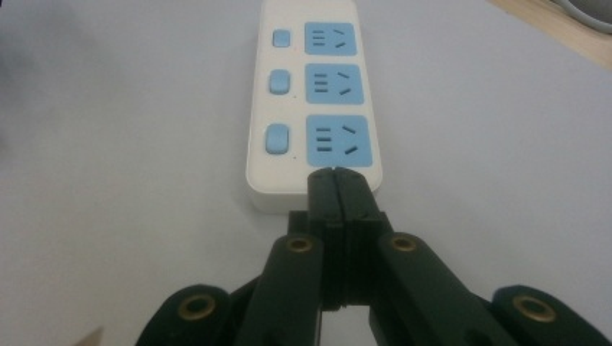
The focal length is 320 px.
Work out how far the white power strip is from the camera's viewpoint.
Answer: 0.183 metres.
